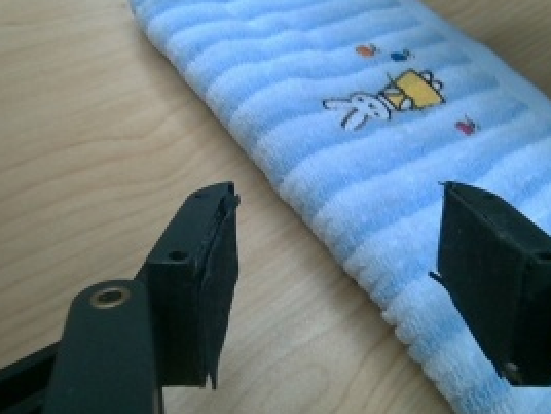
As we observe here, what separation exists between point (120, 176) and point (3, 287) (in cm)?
5.5

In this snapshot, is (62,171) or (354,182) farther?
(62,171)

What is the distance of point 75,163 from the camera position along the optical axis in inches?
7.04

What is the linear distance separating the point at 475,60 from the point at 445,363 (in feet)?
0.486

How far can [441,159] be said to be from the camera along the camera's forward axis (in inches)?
6.68

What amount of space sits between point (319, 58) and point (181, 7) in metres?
0.071

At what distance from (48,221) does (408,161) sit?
133 mm

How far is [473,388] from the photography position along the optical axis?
12.3cm

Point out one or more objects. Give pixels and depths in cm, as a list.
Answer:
- towel (412, 151): 17.0 cm

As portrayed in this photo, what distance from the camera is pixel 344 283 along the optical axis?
0.155 m

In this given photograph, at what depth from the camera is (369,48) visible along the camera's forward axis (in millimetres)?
208

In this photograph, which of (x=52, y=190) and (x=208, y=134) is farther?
(x=208, y=134)

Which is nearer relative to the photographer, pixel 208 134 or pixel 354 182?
pixel 354 182

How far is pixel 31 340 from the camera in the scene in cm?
13.8

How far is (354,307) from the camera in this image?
0.149m

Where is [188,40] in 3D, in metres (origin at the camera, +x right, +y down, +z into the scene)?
(-0.038, -0.073, 0.195)

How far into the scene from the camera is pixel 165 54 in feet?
0.676

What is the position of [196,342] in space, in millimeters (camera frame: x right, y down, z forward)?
(-13, 22, 74)
